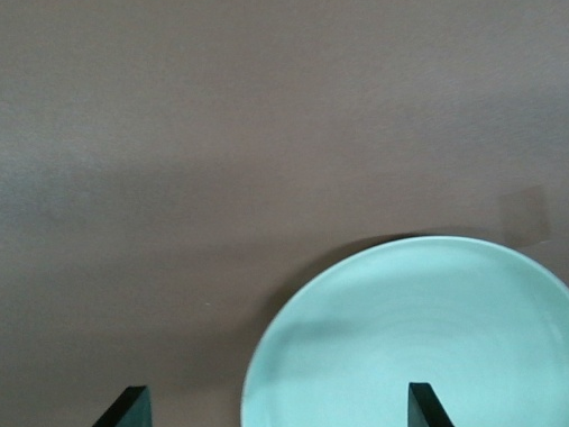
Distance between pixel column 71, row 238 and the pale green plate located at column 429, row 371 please About 7.6 in, straight-line.
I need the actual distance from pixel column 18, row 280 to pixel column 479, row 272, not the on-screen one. Roughly 9.0 in.
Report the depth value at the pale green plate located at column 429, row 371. Its depth is about 8.8 in.
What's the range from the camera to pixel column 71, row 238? 8.5 in, roughly.
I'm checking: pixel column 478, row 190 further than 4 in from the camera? Yes
